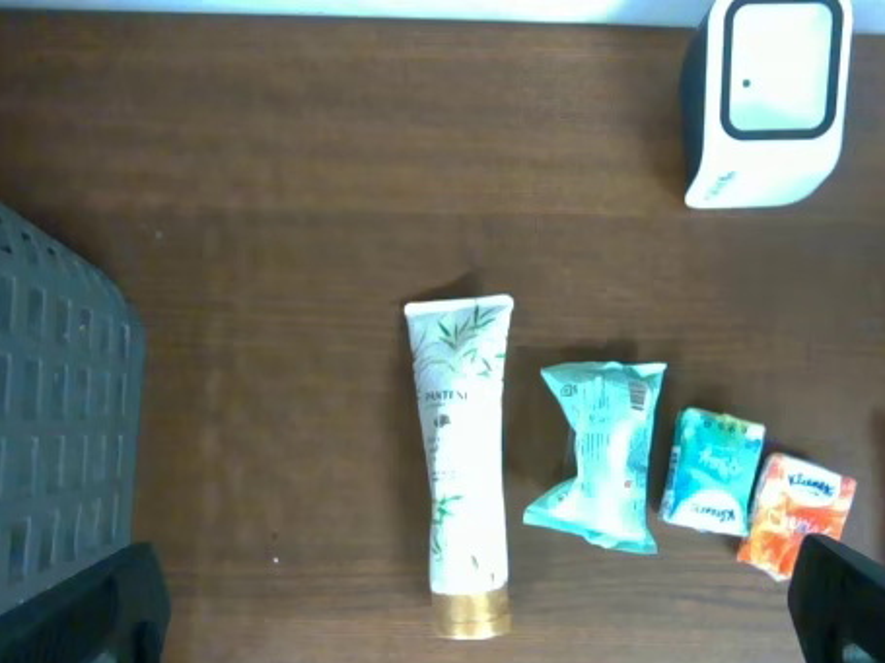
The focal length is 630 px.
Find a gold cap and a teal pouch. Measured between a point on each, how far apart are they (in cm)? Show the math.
Gold cap: at (471, 615), depth ~ 37.7 cm
Teal pouch: at (592, 506), depth ~ 38.4 cm
Offset in the image plane ~ 9.7 cm
Depth offset = 38.4 - 37.7 = 0.7 cm
Distance = sqrt(offset in the image plane**2 + depth offset**2) = sqrt(9.7**2 + 0.7**2) = 9.7 cm
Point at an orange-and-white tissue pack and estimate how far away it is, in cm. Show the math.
Location: (804, 494)
Edge pixels: (776, 578), (814, 466)
Span in the image = sqrt((814 - 776)**2 + (578 - 466)**2) = 118 px
Actual span ~ 7.7 cm
Depth = focal length * actual span / span in the image = 630 * 7.7 / 118 = 41.1 cm
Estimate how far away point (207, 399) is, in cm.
43.4
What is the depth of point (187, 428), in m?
0.43
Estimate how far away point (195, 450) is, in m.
0.43
